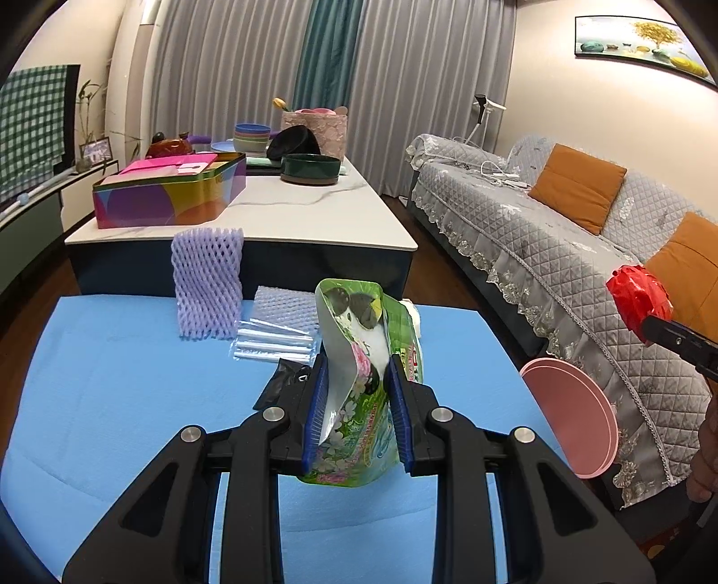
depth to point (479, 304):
1.050 m
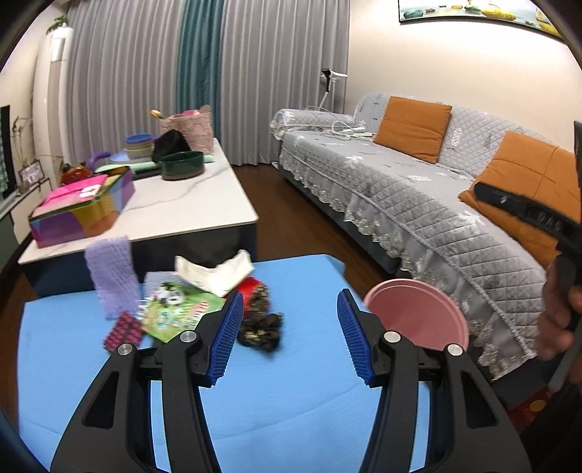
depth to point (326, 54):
1.744 m
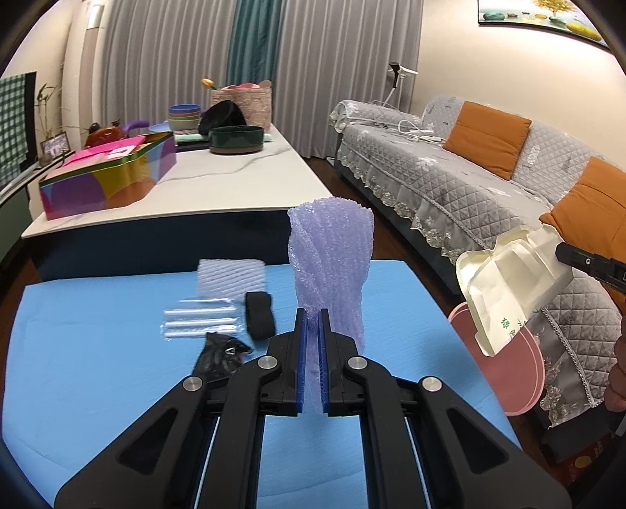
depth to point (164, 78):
1.279 m
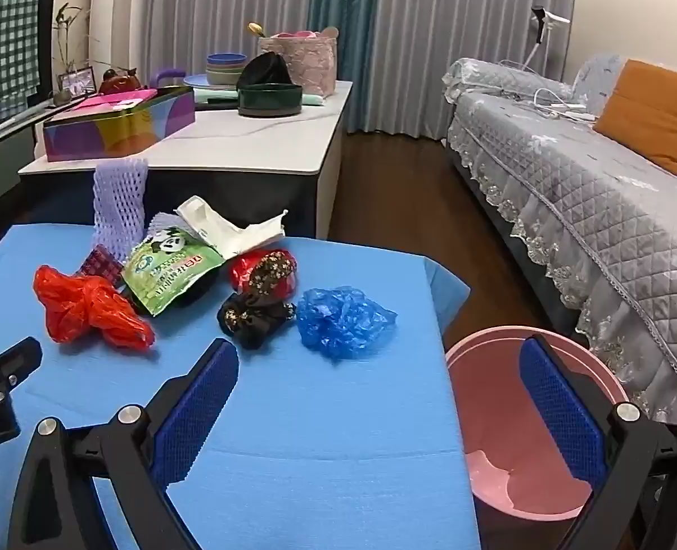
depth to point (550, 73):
1.649 m
